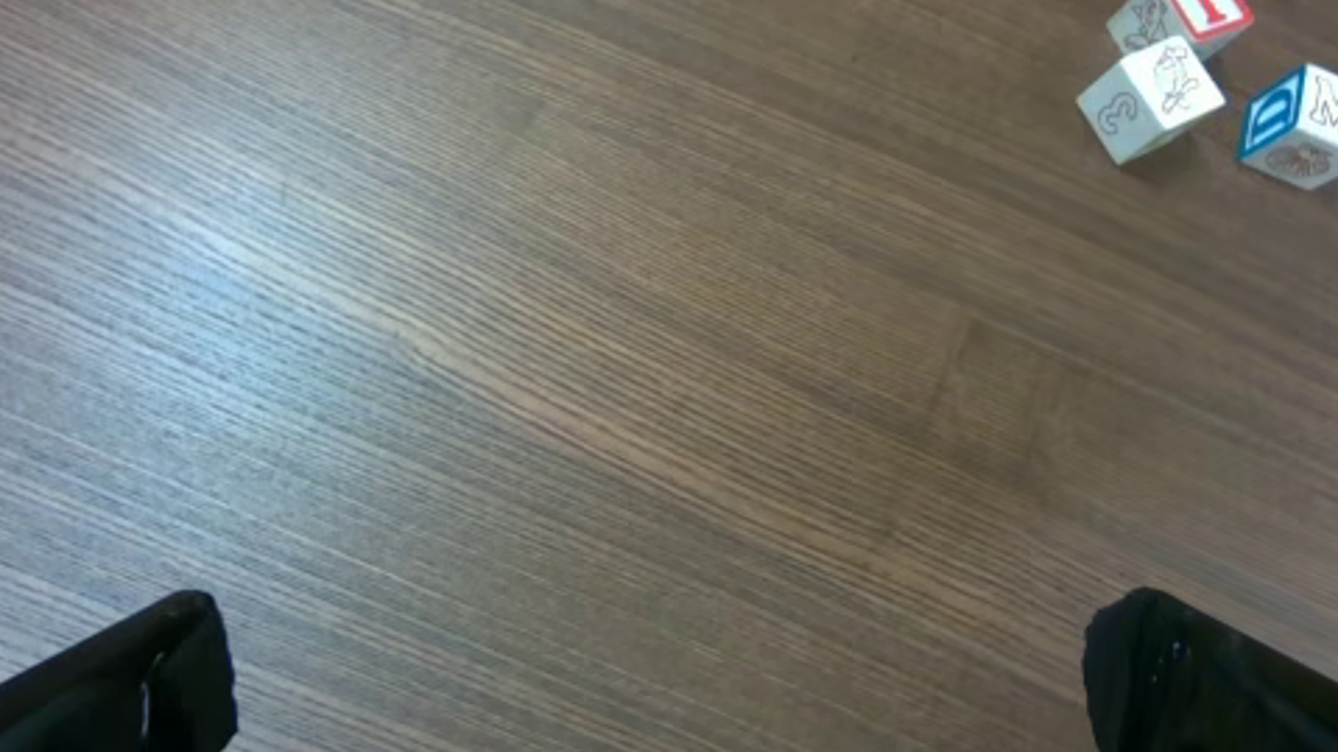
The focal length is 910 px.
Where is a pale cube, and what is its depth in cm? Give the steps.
Pixel: (1155, 93)
Edges: (1123, 60), (1175, 137)
Size in pixels = √((1175 - 1123)² + (137 - 60)²) = 93 px
Actual size ≈ 3.2 cm
Depth = focal length · actual size / size in pixels = 910 · 3.2 / 93 = 31.3 cm
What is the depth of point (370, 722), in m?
0.243
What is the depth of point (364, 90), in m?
0.297
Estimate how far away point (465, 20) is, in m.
0.310
